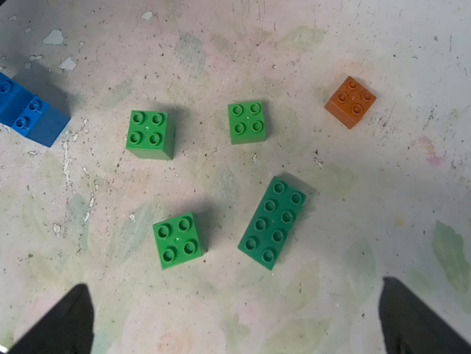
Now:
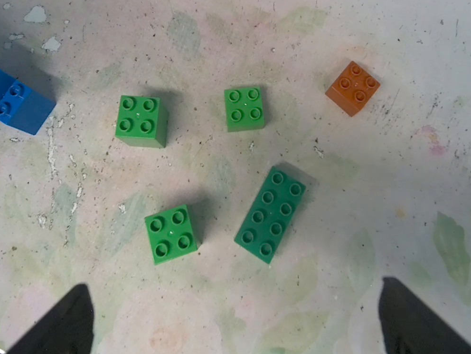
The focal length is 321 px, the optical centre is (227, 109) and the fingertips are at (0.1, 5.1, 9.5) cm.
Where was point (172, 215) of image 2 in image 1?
[178, 222]
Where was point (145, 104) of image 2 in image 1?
[154, 118]
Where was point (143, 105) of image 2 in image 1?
[152, 119]
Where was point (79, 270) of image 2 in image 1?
[90, 276]
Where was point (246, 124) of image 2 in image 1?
[249, 137]
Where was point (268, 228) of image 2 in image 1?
[269, 236]
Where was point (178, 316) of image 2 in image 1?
[184, 321]
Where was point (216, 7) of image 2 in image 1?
[220, 28]
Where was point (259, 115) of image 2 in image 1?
[260, 128]
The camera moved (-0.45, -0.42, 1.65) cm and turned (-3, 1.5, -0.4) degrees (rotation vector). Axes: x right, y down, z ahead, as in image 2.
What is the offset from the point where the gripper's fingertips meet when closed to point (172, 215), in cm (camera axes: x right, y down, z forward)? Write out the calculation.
Match in image 1: (178, 222)
Lens distortion: small, but non-square pixels can throw off triangulation
Depth ≈ 23.0 cm
Right of the camera ≈ -4.0 cm
Down from the camera ≈ 7.1 cm
From the fingertips = (right, down, depth) − fingertips = (-4.0, 7.1, 23.0) − (0.1, 5.1, 9.5) = (-4.1, 2.0, 13.5) cm
Between the fingers? no
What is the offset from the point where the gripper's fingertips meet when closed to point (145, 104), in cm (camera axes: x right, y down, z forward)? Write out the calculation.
Match in image 1: (154, 118)
Lens distortion: small
Without the rotation = (154, 118) rotated by (3, -1.5, 0.4) degrees = (145, 101)
Shift in y = 101 − 104 = -3 px, too small to triangulate
Depth ≈ 25.3 cm
Right of the camera = (x − centre x) × depth / focal length = (145 − 227) × 25.3 / 321 = -6.5 cm
Down from the camera = (y − centre y) × depth / focal length = (104 − 109) × 25.3 / 321 = -0.4 cm
From the fingertips = (right, down, depth) − fingertips = (-6.5, -0.4, 25.3) − (0.1, 5.1, 9.5) = (-6.6, -5.5, 15.8) cm
Between the fingers? no
